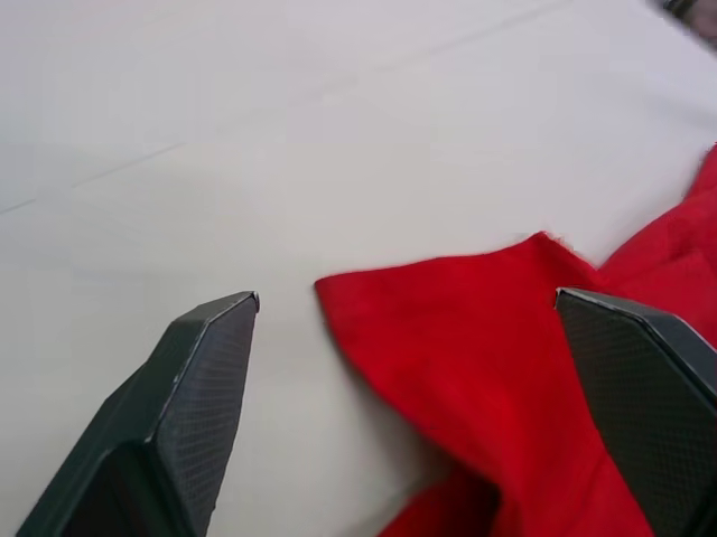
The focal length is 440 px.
**Question:** Judge whether the spot at pixel 227,356 lies more than 50 mm away from the camera.
[A] No [B] Yes
**Answer:** [B] Yes

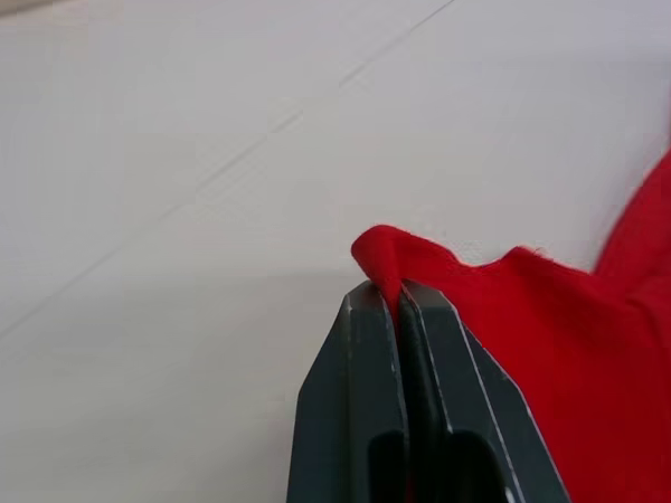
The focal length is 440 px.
**Question:** Judge whether the spot at pixel 437,375 lies more than 24 mm away from the camera.
[A] No [B] Yes
**Answer:** [B] Yes

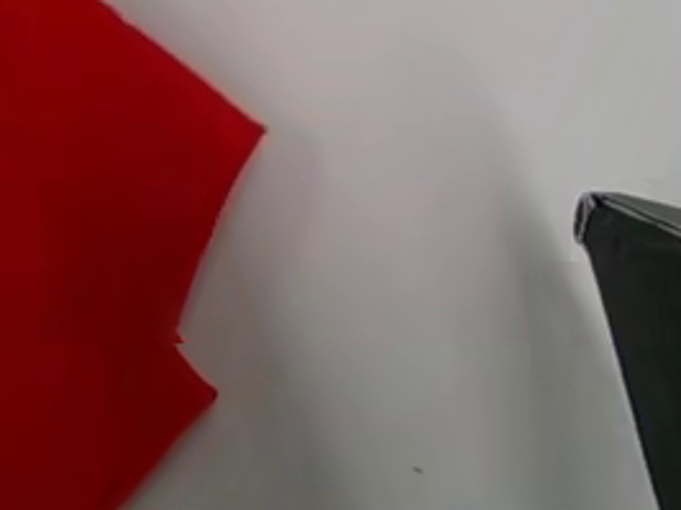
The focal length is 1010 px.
**Question:** Judge whether the spot at pixel 584,357 lies more than 300 mm away from the camera.
[A] No [B] Yes
**Answer:** [A] No

